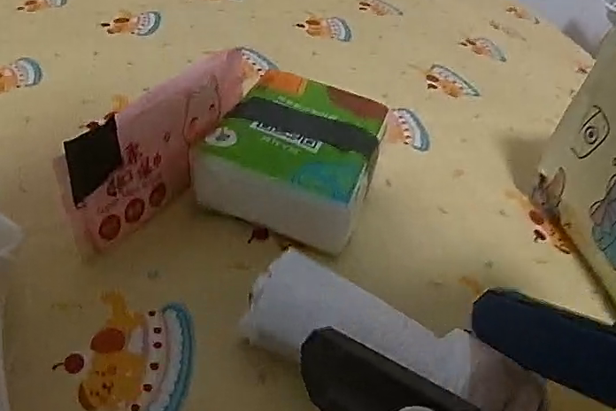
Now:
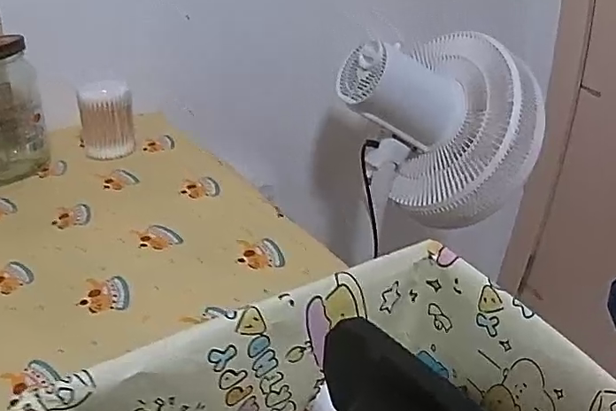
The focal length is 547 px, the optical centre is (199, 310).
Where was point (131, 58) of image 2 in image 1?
out of view
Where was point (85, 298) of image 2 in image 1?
[464, 42]
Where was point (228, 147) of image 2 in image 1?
hidden
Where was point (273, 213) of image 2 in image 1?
[588, 54]
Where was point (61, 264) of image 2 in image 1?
[425, 14]
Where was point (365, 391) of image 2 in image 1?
on the gripper
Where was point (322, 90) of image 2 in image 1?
out of view
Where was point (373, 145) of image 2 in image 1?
out of view
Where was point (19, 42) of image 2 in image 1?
out of view
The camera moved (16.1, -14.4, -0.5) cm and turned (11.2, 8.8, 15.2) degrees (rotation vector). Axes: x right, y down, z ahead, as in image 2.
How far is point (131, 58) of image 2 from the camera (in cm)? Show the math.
Same point in image 1: out of view, so can't triangulate
Depth ≈ 61.0 cm
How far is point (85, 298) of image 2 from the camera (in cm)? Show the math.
Same point in image 1: (464, 42)
Lens distortion: too large to triangulate
Depth ≈ 36.6 cm
